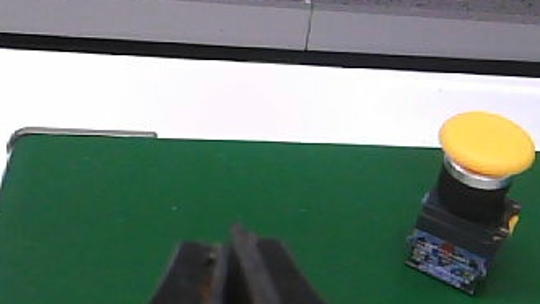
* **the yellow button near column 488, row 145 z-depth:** 33 centimeters
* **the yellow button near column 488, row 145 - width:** 4 centimeters
